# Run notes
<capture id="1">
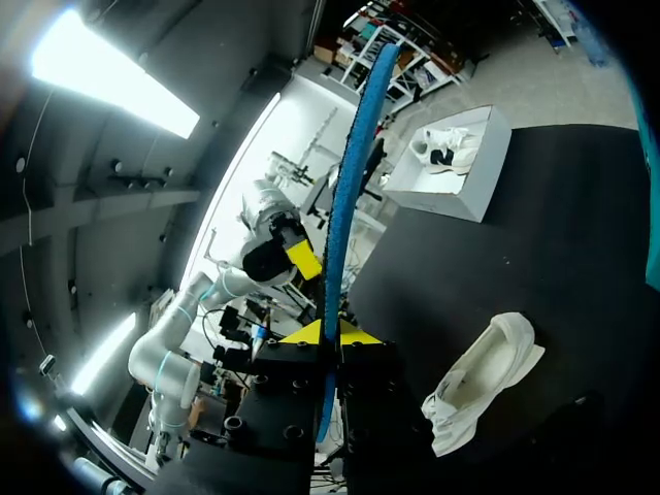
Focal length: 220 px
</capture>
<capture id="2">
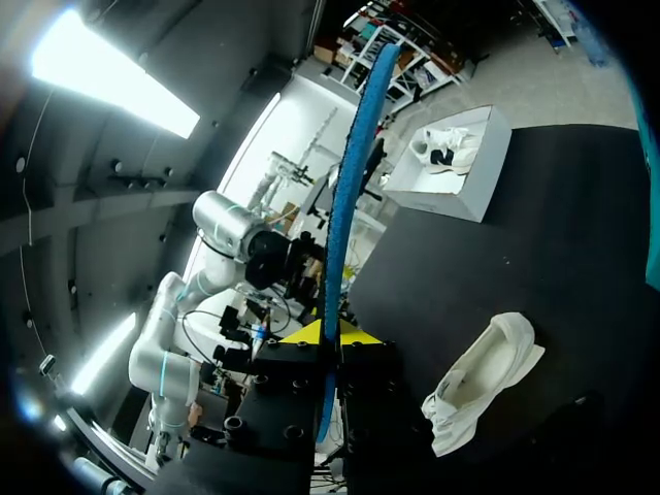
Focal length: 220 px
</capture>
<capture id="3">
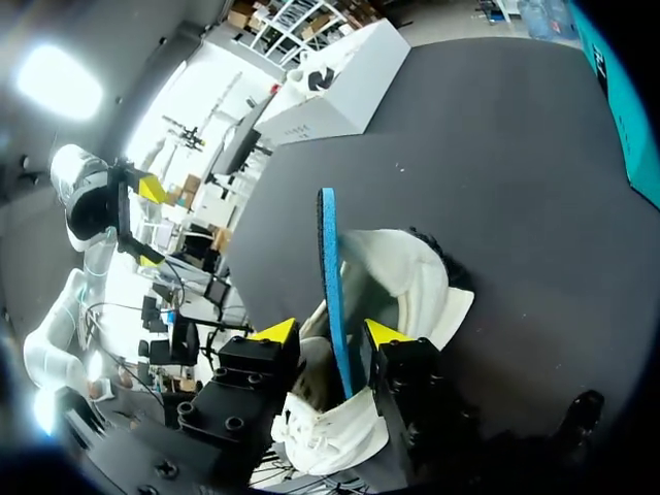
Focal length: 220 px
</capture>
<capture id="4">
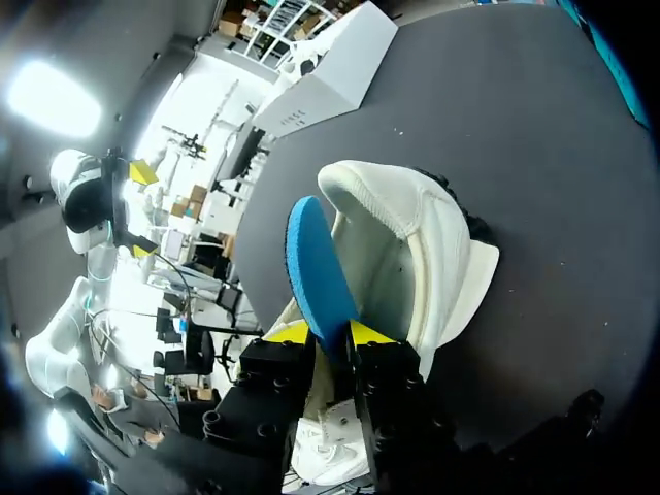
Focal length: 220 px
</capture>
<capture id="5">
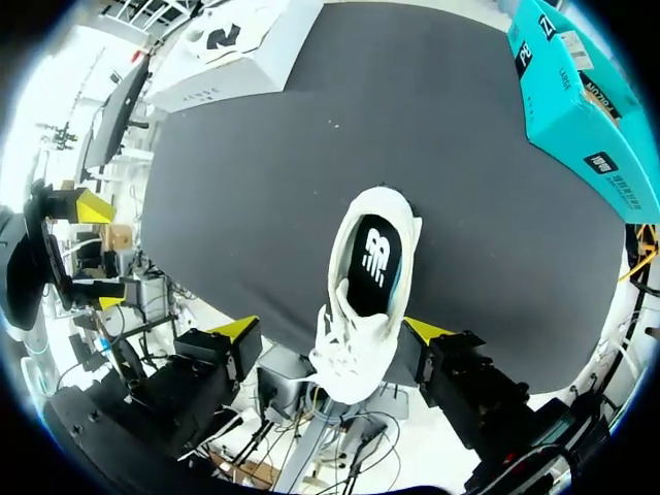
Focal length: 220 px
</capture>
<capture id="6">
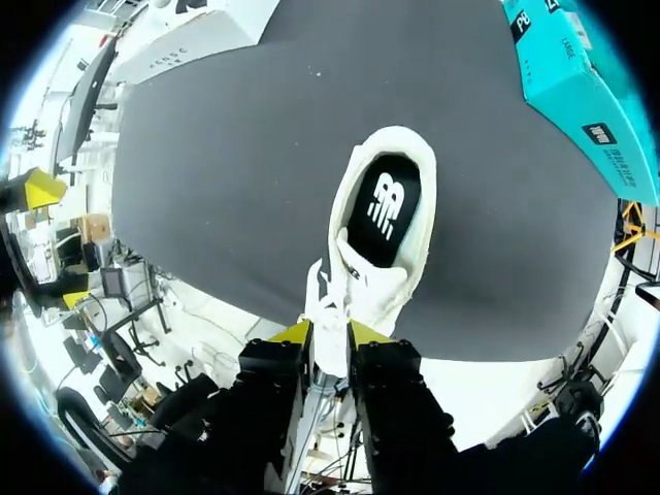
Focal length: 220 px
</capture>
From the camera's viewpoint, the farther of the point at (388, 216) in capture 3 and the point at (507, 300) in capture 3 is the point at (388, 216) in capture 3.
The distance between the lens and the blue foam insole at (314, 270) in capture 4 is 0.10 metres.
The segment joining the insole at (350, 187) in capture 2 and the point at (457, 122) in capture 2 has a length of 0.65 metres.
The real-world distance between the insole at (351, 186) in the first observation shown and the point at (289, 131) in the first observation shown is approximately 4.84 metres.
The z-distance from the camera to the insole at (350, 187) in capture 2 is 0.07 metres.
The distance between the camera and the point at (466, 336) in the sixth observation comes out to 0.26 metres.
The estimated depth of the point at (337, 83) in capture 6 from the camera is 0.21 metres.
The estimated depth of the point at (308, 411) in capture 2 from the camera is 0.05 metres.
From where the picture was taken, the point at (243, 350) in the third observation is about 0.07 metres away.
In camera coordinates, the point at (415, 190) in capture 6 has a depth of 0.18 metres.
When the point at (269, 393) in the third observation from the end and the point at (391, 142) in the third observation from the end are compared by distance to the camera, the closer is the point at (269, 393) in the third observation from the end.
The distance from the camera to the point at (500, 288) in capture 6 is 0.23 metres.
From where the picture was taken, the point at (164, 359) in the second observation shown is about 0.34 metres away.
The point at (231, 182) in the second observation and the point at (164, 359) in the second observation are 4.55 metres apart.
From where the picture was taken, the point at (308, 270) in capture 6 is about 0.27 metres away.
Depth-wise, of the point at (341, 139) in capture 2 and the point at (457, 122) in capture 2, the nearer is the point at (457, 122) in capture 2.
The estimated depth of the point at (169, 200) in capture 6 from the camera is 0.29 metres.
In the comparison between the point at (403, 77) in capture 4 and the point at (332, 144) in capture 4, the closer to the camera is the point at (403, 77) in capture 4.
